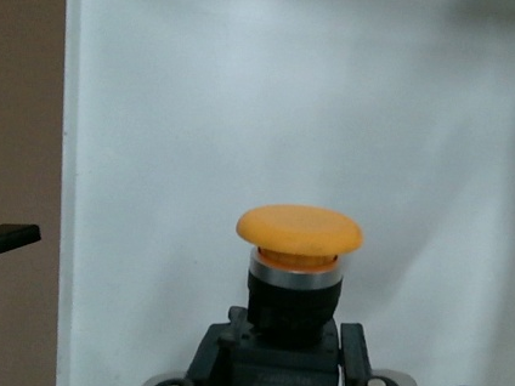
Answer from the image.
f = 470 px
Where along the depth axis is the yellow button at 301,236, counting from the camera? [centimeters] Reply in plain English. The range from the camera to the yellow button at 301,236 is 13.9 cm.
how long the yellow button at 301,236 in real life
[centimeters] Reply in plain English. The maximum extent of the yellow button at 301,236 is roughly 3.7 cm.
